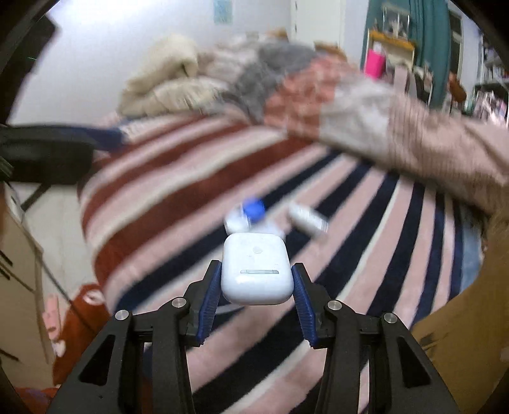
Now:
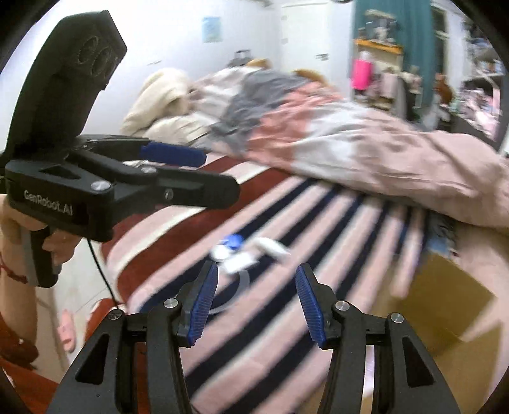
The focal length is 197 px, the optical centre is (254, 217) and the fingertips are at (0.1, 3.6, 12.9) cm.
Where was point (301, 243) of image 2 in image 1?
[338, 217]
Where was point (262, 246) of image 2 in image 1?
[294, 216]
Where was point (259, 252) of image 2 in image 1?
[289, 225]
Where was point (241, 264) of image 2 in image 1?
[265, 239]
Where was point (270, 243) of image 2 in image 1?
[306, 212]
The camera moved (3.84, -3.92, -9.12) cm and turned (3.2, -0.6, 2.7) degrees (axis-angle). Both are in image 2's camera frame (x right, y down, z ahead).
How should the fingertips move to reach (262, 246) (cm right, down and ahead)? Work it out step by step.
In image 1: (294, 216)
Lens distortion: small
Without the rotation = (294, 216) rotated by (-3.2, 0.6, -2.7) degrees = (296, 225)
Shift in x = 296 - 262 = 34 px
Pixels from centre = 296 - 254 = 42 px
Depth = (focal length · move right - pixels from centre · move ahead) / shift = (197 · 3.84 - 42 · (-9.12)) / 34 = (756.48 - (-383.04)) / 34 = 1139.52 / 34 = 33.5 cm
Right of the camera = (x - centre x) · depth / focal length = (262 - 254) · 33.5 / 197 = 1.4 cm
Down from the camera = (y - centre y) · depth / focal length = (246 - 217) · 33.5 / 197 = 4.9 cm
From the fingertips = (right, down, depth) - fingertips = (1.4, 4.9, 33.5) - (0.1, 3.6, 12.9) = (1.3, 1.3, 20.6) cm
Is that point where the fingertips would close? no
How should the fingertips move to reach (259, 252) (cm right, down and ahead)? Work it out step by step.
In image 1: (289, 225)
Lens distortion: small
Without the rotation = (289, 225) rotated by (-3.2, 0.6, -2.7) degrees = (292, 234)
Shift in x = 292 - 259 = 33 px
Pixels from centre = 292 - 254 = 38 px
Depth = (focal length · move right - pixels from centre · move ahead) / shift = (197 · 3.84 - 38 · (-9.12)) / 33 = (756.48 - (-346.56)) / 33 = 1103.04 / 33 = 33.4 cm
Right of the camera ≈ 0.9 cm
Down from the camera ≈ 6.1 cm
From the fingertips = (right, down, depth) - fingertips = (0.9, 6.1, 33.4) - (0.1, 3.6, 12.9) = (0.8, 2.5, 20.5) cm
Is that point where the fingertips would close? no
